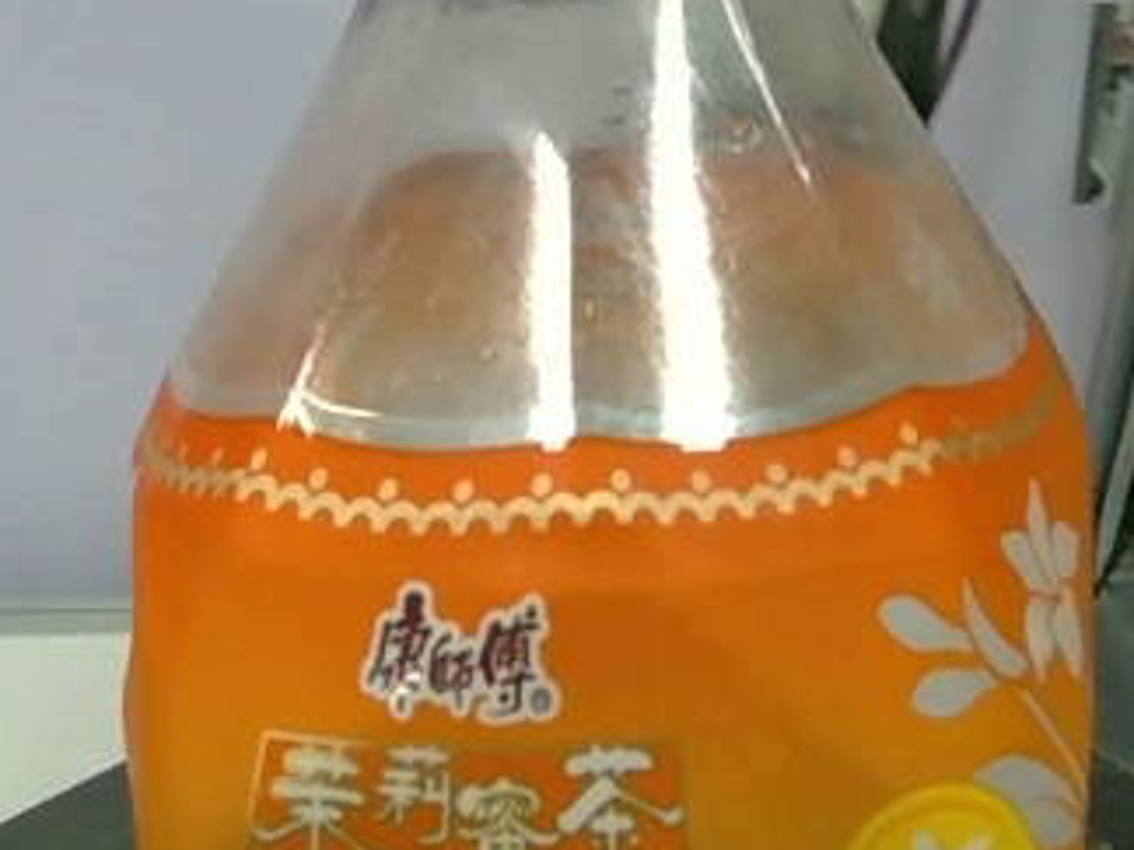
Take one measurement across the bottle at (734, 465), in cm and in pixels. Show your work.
Actual span ≈ 5.9 cm
Endpoints: (138, 465), (1086, 465)
Span in pixels = 1086 - 138 = 948 px
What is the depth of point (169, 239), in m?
0.843
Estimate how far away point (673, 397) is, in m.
0.083
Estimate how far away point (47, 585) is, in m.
0.966
